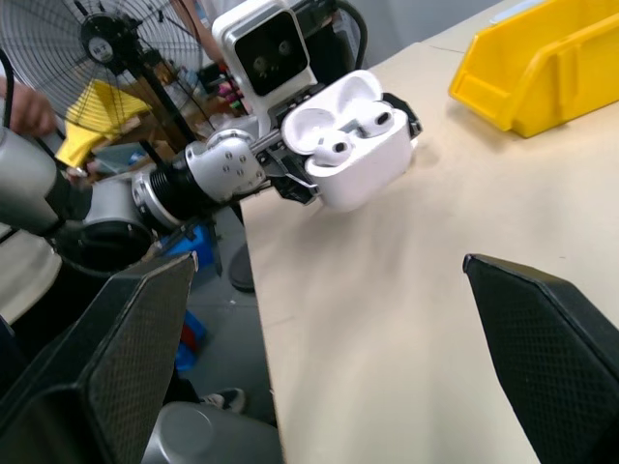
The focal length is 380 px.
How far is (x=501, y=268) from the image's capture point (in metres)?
0.09

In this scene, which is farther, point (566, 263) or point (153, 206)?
point (153, 206)

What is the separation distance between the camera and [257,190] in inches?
13.76

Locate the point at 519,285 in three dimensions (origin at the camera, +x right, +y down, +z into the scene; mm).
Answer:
(44, 11, 77)

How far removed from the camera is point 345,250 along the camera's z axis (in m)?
0.33

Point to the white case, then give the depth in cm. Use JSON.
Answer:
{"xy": [350, 138], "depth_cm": 18.2}

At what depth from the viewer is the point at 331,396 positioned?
23.3cm

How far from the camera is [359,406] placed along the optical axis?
0.22 m

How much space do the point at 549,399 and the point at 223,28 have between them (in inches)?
8.81

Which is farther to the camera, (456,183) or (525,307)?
(456,183)

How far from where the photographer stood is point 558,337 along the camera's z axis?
65mm

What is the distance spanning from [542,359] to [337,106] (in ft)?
0.47

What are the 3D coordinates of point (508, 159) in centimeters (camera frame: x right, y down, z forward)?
(17.7, -6.2, 32.9)

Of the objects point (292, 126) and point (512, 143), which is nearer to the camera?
point (292, 126)

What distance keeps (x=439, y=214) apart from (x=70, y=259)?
0.31m

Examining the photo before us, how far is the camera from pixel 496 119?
348 millimetres

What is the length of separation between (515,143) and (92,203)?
375mm

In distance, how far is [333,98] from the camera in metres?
0.18
